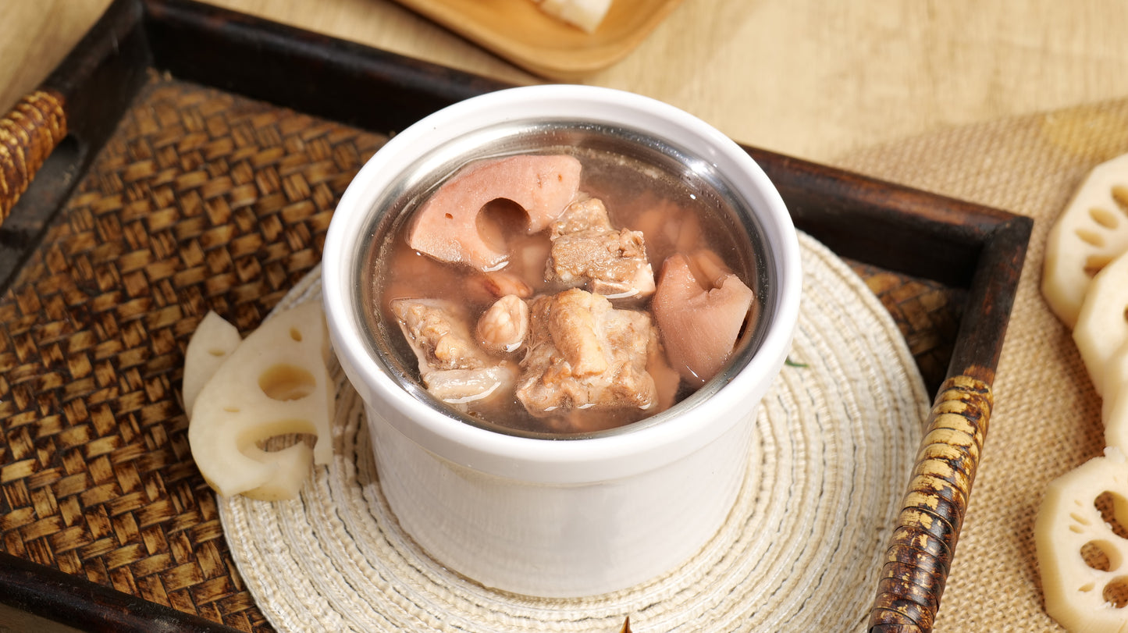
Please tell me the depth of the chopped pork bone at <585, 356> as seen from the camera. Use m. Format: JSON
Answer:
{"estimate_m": 0.437}
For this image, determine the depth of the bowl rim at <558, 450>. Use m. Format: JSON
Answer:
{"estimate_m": 0.417}
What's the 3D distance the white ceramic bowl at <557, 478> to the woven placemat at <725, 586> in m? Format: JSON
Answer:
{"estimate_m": 0.091}
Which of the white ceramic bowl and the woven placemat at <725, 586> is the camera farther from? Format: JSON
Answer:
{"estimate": "woven placemat"}
